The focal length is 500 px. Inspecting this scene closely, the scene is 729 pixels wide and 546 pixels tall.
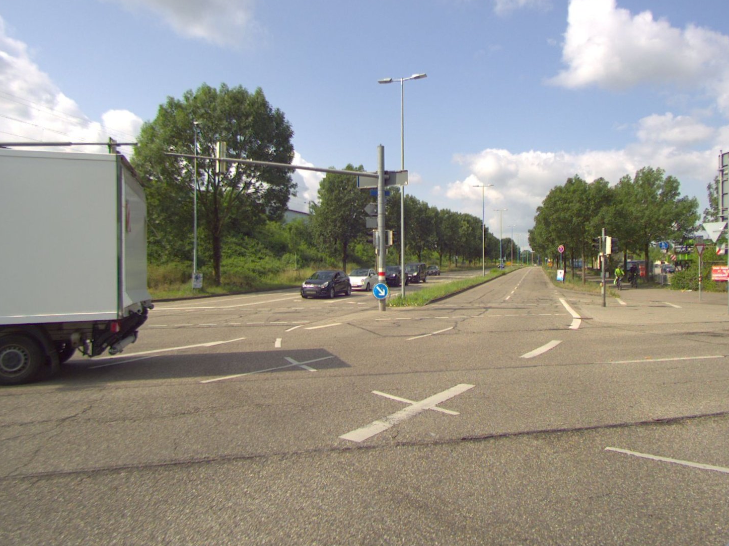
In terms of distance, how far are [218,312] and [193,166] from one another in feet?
55.8

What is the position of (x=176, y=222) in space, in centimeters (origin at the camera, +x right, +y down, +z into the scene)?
(-1189, -306, 3167)

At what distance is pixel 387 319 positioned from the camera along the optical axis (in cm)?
1638

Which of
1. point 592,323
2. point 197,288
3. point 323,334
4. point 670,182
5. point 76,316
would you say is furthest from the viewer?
point 670,182

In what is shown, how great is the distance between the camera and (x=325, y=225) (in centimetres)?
5349

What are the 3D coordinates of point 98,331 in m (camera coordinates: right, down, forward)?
(-3.64, 0.77, 6.90)

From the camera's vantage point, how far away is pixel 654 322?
1555 centimetres

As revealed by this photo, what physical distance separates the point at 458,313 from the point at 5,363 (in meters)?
14.1

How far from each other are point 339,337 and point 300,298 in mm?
13677

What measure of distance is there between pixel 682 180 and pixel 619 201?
5.80m

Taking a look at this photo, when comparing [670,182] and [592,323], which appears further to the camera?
[670,182]

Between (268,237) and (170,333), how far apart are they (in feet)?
148

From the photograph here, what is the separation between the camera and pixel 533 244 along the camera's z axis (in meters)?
72.1

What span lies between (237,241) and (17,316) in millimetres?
44894

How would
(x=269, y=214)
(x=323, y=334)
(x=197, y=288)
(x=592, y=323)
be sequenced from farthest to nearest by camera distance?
1. (x=269, y=214)
2. (x=197, y=288)
3. (x=592, y=323)
4. (x=323, y=334)

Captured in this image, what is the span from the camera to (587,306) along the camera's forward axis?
22139 mm

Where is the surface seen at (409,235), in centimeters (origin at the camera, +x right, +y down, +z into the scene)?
(664, -544, 7368)

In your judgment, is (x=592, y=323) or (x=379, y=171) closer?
(x=592, y=323)

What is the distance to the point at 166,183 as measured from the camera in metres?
31.1

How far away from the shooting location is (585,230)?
39465 millimetres

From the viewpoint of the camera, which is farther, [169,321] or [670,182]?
[670,182]

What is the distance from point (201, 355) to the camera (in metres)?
9.86

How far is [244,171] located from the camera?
32.1 m
